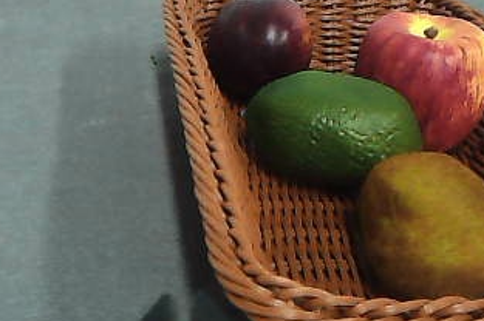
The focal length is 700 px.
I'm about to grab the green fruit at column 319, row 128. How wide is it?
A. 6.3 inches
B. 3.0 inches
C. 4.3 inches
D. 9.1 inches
B
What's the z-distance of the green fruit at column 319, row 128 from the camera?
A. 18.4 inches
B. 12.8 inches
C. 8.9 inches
B
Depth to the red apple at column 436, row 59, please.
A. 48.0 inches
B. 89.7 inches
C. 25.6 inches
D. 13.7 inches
D
